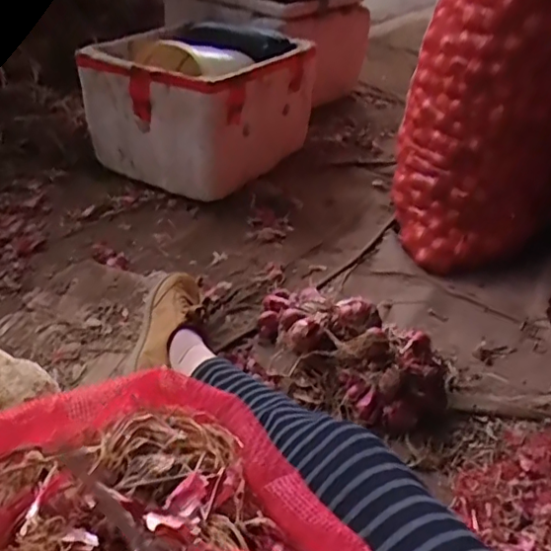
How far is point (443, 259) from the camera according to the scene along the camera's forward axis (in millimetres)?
1346

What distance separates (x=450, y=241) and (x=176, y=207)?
0.678m

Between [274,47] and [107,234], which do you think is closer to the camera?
[107,234]

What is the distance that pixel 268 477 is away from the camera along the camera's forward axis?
0.453 meters

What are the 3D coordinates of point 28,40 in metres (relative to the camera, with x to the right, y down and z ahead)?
(-0.894, -0.847, 2.058)

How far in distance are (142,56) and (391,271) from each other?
2.844 ft

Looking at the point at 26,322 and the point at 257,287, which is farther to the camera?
the point at 257,287

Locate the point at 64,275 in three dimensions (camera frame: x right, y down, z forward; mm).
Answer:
(-431, -1, 1164)

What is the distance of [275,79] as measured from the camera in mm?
1433

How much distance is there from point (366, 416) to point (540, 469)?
26.5 centimetres

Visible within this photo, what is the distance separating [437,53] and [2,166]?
1.133m

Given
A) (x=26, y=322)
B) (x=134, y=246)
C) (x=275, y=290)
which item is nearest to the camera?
(x=26, y=322)

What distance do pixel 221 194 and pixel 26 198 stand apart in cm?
48.5

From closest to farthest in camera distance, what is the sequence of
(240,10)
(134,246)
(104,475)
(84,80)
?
(104,475), (134,246), (84,80), (240,10)

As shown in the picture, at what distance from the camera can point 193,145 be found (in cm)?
134.0

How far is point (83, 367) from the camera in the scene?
94.9 centimetres

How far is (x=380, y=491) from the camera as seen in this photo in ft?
1.598

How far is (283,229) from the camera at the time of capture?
140.3cm

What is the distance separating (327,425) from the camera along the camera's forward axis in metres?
0.581

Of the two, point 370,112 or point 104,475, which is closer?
point 104,475

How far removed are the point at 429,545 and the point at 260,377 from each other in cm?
51.2

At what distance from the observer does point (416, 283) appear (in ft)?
4.151

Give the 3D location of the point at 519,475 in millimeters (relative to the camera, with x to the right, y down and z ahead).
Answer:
(359, 294, 837)
